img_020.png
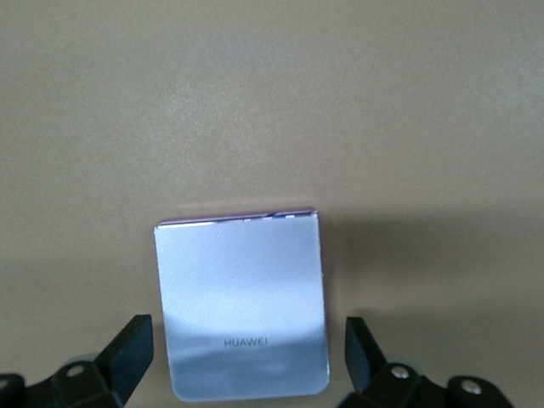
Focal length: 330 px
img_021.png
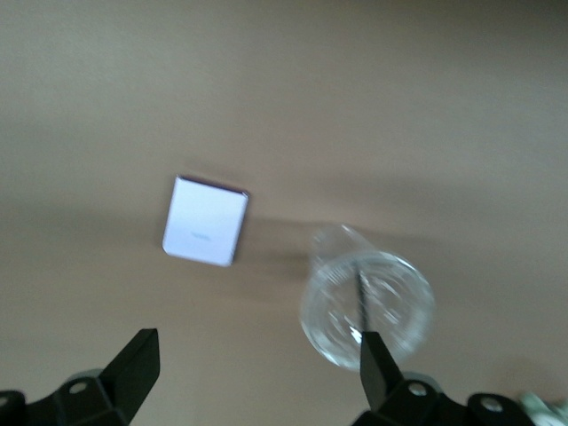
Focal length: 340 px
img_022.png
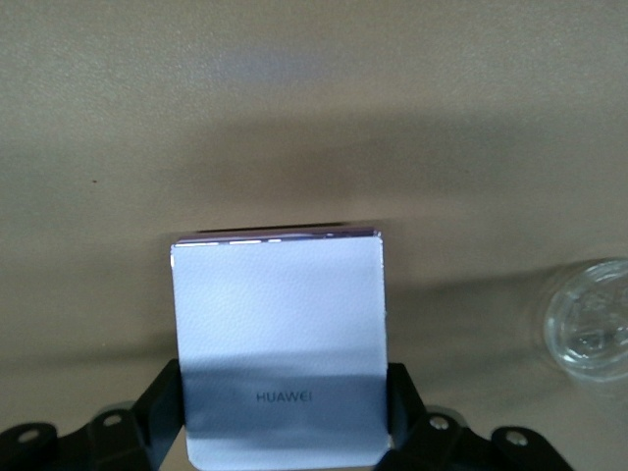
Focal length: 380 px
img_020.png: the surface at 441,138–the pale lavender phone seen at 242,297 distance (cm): 12
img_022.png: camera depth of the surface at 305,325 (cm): 13
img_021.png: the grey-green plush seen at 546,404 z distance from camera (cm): 47
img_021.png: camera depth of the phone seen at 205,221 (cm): 37
